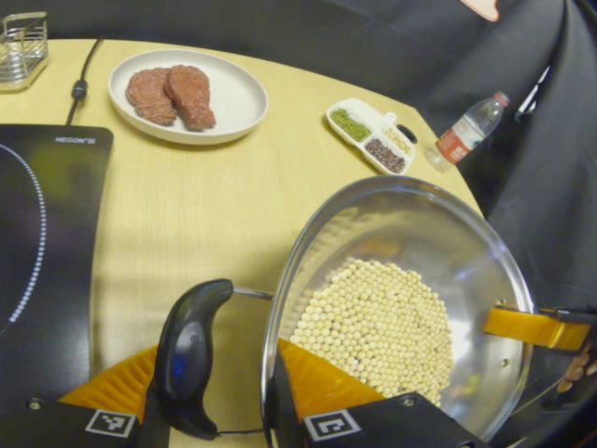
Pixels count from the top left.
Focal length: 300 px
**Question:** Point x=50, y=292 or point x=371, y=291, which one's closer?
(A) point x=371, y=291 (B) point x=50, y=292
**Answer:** B

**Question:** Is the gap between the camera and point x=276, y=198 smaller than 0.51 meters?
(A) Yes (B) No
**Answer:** A

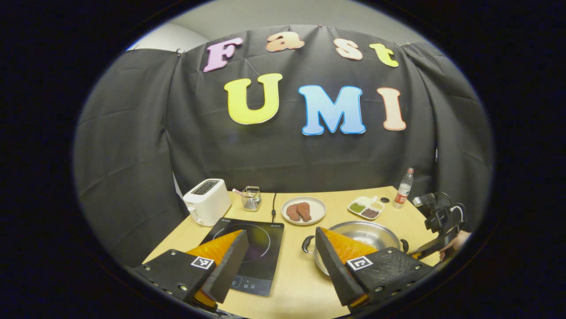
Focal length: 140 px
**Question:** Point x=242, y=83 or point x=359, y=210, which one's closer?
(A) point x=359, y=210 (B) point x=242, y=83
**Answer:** A

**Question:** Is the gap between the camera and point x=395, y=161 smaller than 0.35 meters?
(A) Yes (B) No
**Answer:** B

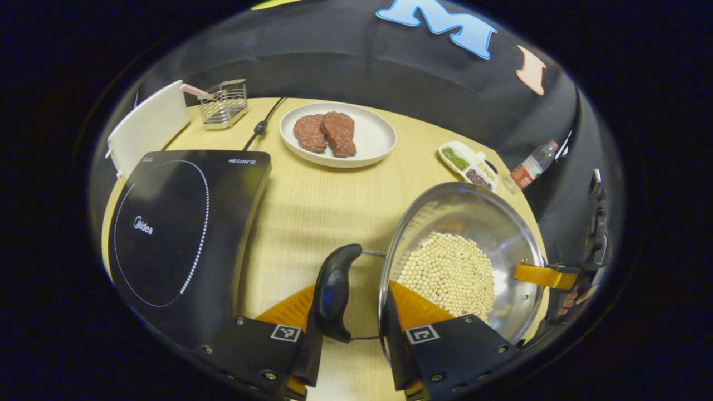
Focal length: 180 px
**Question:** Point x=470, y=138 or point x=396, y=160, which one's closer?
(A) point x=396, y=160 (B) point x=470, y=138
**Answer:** A

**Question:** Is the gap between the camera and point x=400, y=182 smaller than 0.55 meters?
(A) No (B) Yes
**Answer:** B

